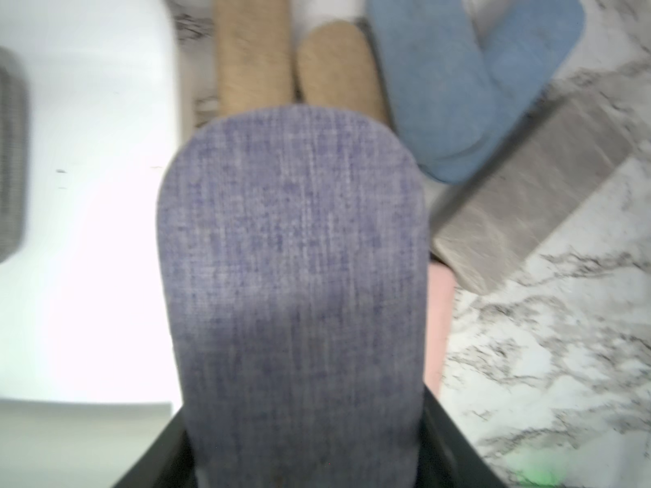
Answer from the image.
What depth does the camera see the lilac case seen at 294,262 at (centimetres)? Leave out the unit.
5.7

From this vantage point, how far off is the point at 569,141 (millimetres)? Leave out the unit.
224

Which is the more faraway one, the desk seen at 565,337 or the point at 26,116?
desk seen at 565,337

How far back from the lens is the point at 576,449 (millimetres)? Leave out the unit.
285

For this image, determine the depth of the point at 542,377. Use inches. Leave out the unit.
10.9

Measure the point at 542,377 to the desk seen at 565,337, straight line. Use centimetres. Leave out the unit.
4.3

